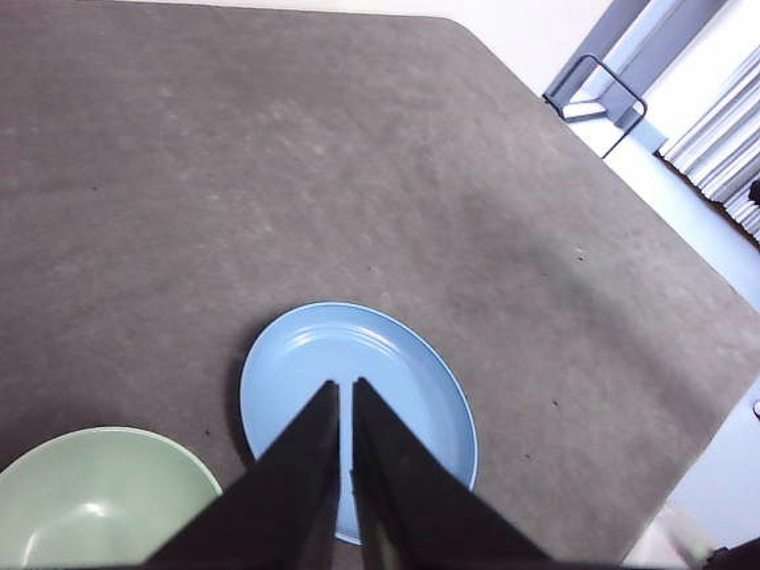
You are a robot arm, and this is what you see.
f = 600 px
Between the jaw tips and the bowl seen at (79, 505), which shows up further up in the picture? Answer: The jaw tips.
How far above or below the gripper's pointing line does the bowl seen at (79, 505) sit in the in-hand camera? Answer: Down: 7.8 inches.
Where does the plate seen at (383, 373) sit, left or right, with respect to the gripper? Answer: Right.
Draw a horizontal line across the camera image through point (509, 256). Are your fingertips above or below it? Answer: Below.
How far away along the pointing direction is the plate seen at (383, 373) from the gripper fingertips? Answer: 13.5 inches.
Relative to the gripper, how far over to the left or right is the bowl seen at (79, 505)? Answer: Left: 6.4 inches.
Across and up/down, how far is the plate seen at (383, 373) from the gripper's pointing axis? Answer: Right: 1.2 inches; down: 8.2 inches.
